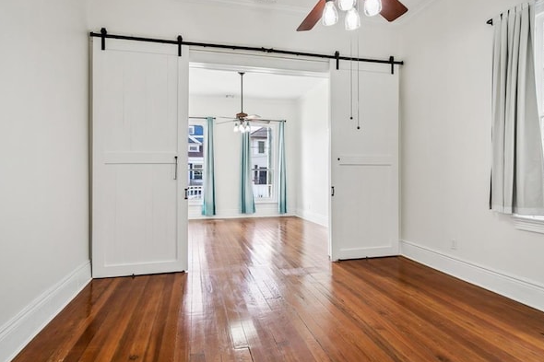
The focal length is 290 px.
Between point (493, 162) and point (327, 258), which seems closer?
point (493, 162)

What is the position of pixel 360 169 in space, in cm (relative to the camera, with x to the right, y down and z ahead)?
(119, -15, 399)

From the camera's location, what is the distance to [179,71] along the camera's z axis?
3355 mm

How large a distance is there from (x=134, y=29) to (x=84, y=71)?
745 mm

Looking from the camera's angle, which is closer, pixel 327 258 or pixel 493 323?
pixel 493 323

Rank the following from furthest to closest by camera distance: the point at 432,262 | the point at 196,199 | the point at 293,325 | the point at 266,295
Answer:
the point at 196,199, the point at 432,262, the point at 266,295, the point at 293,325

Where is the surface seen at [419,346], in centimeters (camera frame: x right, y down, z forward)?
(96, 108, 196)

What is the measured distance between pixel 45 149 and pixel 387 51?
417 cm

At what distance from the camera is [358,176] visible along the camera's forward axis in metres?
3.98

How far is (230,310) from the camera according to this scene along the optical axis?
242cm

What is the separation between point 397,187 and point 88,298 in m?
3.85

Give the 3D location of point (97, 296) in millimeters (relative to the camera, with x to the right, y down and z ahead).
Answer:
(-1633, 1075, 2699)

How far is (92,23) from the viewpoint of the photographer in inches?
123

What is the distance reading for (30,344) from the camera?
1914 millimetres

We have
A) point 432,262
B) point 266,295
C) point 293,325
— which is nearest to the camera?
point 293,325

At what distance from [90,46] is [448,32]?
4.04m

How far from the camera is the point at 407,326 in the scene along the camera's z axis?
221cm

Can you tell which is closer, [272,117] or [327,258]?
[327,258]

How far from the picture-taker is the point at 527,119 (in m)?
2.57

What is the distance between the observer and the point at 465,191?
326 centimetres

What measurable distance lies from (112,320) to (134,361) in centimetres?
65

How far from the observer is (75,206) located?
2.78m

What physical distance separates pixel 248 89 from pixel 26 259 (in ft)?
19.0
